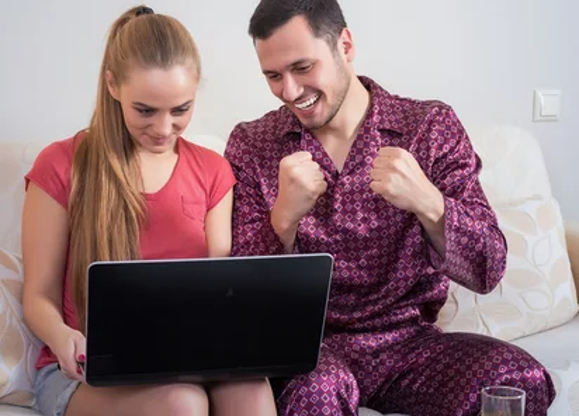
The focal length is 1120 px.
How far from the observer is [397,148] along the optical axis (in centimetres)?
191

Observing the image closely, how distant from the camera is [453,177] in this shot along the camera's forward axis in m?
2.05

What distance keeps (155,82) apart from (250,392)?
1.76 feet

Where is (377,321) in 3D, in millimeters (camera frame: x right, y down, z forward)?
(159, 205, 2029)

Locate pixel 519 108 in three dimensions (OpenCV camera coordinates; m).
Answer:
(0.62, -0.27, 3.04)

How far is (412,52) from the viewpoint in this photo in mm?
2843

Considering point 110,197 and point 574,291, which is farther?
point 574,291

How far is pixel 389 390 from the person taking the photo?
199 cm

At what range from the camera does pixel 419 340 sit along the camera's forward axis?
2025mm

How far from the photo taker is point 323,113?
79.7 inches

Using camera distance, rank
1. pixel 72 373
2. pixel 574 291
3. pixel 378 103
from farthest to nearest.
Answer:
pixel 574 291 > pixel 378 103 > pixel 72 373

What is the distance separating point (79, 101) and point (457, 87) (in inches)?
39.8

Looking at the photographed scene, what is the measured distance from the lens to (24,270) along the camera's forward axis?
6.32 ft

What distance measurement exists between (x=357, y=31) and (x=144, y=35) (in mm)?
981

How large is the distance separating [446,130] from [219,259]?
67 centimetres

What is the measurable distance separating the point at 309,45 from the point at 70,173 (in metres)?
0.47

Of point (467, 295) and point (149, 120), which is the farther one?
point (467, 295)

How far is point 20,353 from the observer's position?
6.33ft

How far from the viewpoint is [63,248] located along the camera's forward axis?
192 centimetres

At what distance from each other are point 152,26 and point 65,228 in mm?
374

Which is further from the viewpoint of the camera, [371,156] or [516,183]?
[516,183]

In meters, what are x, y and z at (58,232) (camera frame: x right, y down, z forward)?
(-0.39, 0.04, 1.90)

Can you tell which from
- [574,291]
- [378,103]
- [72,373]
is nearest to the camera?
[72,373]
